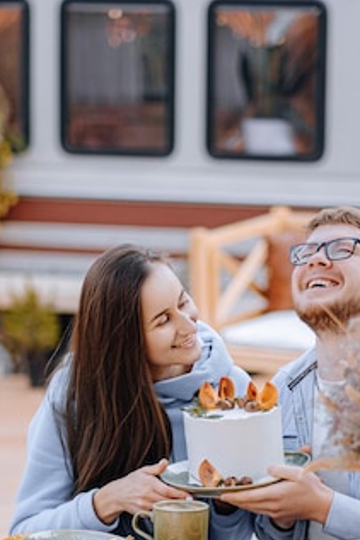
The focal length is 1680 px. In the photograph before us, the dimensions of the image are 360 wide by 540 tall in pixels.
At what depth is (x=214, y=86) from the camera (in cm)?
840

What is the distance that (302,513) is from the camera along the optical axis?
2.62m

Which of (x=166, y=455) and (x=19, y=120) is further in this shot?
(x=19, y=120)

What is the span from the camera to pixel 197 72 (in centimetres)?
840

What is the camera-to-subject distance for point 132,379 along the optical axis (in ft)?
9.55

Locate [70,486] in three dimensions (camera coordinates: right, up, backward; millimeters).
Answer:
(-190, -377, -2912)

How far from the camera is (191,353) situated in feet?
9.81

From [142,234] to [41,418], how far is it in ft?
18.6

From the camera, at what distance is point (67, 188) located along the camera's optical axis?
28.3 ft

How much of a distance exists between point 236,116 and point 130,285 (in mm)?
5555

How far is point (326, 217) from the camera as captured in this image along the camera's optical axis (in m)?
2.97

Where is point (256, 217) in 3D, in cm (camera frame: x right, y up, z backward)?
(38, 26, -837)

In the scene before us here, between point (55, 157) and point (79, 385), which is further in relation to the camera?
point (55, 157)

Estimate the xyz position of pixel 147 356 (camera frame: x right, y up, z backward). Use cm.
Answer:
(-6, -15, -294)

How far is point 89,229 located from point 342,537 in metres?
6.05

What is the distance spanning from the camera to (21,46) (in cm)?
860

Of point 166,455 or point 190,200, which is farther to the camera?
point 190,200

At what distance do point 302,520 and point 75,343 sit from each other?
516 millimetres

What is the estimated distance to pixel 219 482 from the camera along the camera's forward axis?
2.61 m

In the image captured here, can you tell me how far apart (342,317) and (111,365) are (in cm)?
41

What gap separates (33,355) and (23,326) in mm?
212
